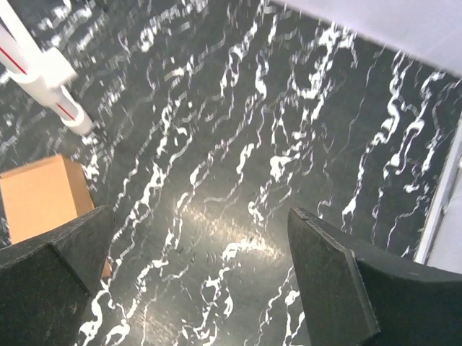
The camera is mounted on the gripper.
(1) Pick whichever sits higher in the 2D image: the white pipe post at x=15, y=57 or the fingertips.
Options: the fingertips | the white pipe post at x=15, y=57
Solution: the white pipe post at x=15, y=57
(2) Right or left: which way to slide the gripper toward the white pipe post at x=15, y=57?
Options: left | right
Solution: left
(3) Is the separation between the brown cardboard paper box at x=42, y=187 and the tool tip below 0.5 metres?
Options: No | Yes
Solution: Yes
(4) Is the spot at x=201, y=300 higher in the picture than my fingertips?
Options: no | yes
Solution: no
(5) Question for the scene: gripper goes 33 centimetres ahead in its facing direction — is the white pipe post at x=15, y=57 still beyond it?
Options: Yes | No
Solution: No
